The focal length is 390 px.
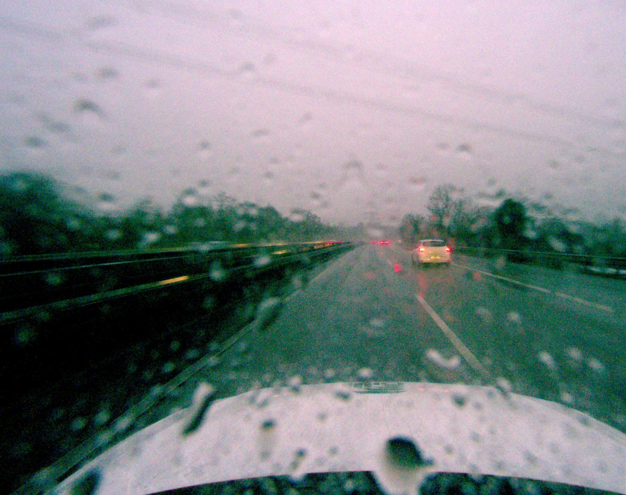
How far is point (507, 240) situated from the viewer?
3419cm

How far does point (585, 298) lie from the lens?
8.63 m

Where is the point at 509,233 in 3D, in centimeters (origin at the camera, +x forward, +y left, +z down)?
(3359, -1822, -124)

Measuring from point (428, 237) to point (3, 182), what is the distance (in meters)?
26.3

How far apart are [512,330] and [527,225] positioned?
106 feet

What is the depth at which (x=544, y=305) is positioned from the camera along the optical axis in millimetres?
7883

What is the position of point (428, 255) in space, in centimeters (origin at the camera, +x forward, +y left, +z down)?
(1881, -586, 37)

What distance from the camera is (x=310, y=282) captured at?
13647 mm

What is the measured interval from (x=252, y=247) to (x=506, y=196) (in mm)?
27734

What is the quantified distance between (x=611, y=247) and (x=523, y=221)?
315 inches

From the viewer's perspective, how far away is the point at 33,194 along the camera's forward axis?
27438 millimetres

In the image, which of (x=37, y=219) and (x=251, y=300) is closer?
(x=251, y=300)

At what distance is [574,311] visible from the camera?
7.31 meters

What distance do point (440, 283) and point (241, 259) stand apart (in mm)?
9941

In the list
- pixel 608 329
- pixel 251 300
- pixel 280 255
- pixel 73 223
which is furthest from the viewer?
pixel 73 223

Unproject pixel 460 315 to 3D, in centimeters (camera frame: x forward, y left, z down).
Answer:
(720, -286, 130)

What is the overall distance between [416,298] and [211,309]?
15.8 ft

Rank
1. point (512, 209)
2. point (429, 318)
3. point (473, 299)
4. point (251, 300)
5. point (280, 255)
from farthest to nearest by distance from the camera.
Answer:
point (512, 209) > point (280, 255) > point (251, 300) > point (473, 299) > point (429, 318)

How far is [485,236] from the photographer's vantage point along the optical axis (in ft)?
150

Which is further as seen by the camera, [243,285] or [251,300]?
[243,285]

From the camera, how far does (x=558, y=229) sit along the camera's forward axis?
1808 centimetres

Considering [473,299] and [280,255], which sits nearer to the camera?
[473,299]

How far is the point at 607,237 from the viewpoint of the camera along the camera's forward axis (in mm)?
31682
